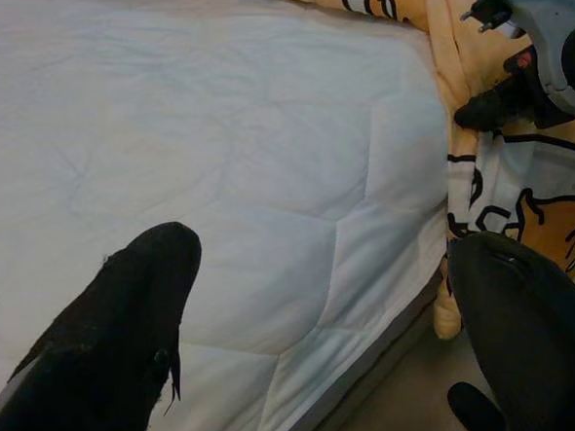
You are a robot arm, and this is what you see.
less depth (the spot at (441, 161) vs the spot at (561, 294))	the spot at (561, 294)
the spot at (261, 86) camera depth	38.5 cm
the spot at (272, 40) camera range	42.1 cm
